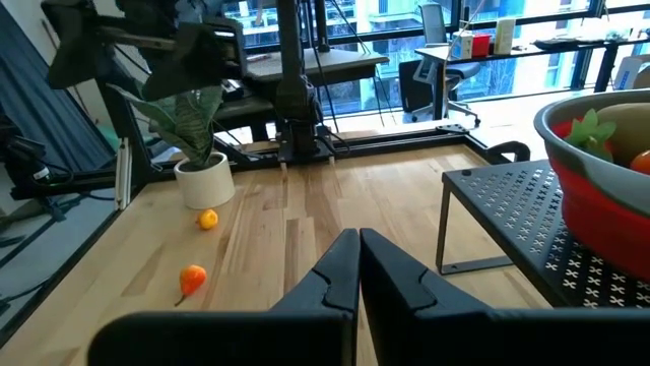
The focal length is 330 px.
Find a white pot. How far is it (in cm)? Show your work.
Position in the image: (206, 184)
Opposite edges: (180, 187), (231, 175)
Apparent size = √((231 − 180)² + (187 − 175)²) = 52 px
Physical size ≈ 9.2 cm
Distance from the camera = focal length × physical size / apparent size = 330 × 9.2 / 52 = 58.4 cm
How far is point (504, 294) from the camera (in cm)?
36.7
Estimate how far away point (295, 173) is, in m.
0.708
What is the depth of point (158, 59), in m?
0.325
